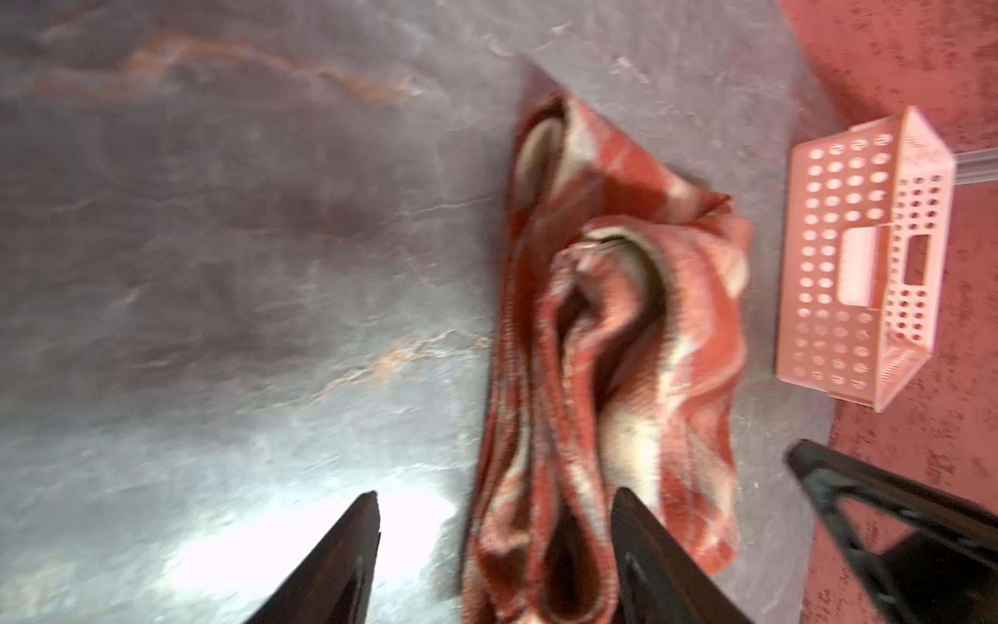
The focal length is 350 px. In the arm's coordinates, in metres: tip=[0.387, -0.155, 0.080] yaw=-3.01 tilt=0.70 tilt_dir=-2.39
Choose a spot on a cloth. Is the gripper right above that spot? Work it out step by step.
Cloth: pixel (618, 352)
Where the gripper would land: (399, 423)
Offset right in the image ~ 0.081 m
Offset up in the image ~ 0.029 m
Image right, in the arm's axes = (cos(yaw), sin(yaw)) = (cos(-3.01), sin(-3.01)) = (-0.991, -0.131)
Image up, in the arm's axes = (-sin(yaw), cos(yaw)) = (0.131, -0.991)
Move = offset right * image right + offset up * image up = 0.081 * (-0.991, -0.131) + 0.029 * (0.131, -0.991) = (-0.076, -0.039) m
Target = tip + move = (0.387, -0.155) + (-0.076, -0.039) = (0.311, -0.194) m
Length of the move = sqrt((-0.076)**2 + (-0.039)**2) = 0.085 m
Lined up (within 0.02 m)? 0.085 >= 0.02, so no
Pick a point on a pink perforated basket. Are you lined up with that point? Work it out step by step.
Pink perforated basket: pixel (871, 178)
Where the gripper would land: (399, 423)
Offset right in the image ~ 0.411 m
Offset up in the image ~ 0.142 m
Image right, in the arm's axes = (cos(yaw), sin(yaw)) = (cos(-3.01), sin(-3.01)) = (-0.991, -0.131)
Image up, in the arm's axes = (-sin(yaw), cos(yaw)) = (0.131, -0.991)
Move = offset right * image right + offset up * image up = 0.411 * (-0.991, -0.131) + 0.142 * (0.131, -0.991) = (-0.389, -0.195) m
Target = tip + move = (0.387, -0.155) + (-0.389, -0.195) = (-0.002, -0.350) m
Length of the move = sqrt((-0.389)**2 + (-0.195)**2) = 0.435 m
Lined up (within 0.02 m)? 0.435 >= 0.02, so no
